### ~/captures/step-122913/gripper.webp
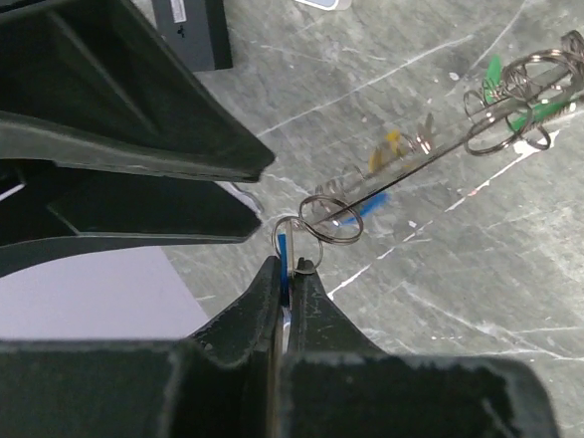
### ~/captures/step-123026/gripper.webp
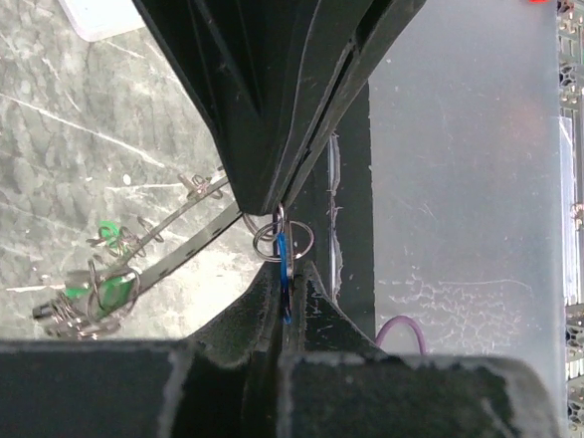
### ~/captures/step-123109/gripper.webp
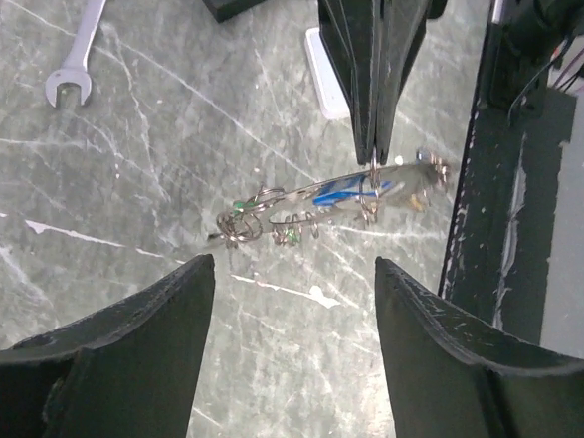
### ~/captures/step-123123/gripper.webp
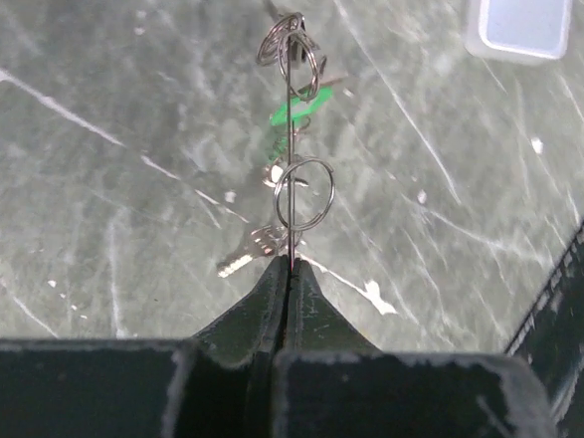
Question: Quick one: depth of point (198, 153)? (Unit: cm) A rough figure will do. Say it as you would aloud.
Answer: Twenty-nine centimetres

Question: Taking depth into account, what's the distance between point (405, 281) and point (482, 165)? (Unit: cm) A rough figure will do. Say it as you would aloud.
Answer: Eleven centimetres

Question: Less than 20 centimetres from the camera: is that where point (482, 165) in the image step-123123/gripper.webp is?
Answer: No

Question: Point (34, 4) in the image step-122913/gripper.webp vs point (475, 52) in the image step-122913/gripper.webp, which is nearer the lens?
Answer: Point (34, 4) in the image step-122913/gripper.webp

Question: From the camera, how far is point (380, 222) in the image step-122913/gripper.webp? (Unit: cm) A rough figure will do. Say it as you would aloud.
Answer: Forty-four centimetres

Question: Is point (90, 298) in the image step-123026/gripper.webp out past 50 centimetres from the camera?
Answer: No

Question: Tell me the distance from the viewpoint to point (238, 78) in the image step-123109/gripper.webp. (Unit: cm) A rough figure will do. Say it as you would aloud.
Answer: Forty-nine centimetres

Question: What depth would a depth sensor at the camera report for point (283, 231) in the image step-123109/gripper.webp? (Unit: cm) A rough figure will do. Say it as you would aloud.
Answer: Forty-five centimetres

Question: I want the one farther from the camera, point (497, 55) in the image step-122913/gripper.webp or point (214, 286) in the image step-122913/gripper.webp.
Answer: Point (214, 286) in the image step-122913/gripper.webp

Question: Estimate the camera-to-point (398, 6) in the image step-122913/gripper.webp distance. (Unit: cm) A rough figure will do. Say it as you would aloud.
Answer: Thirty-five centimetres

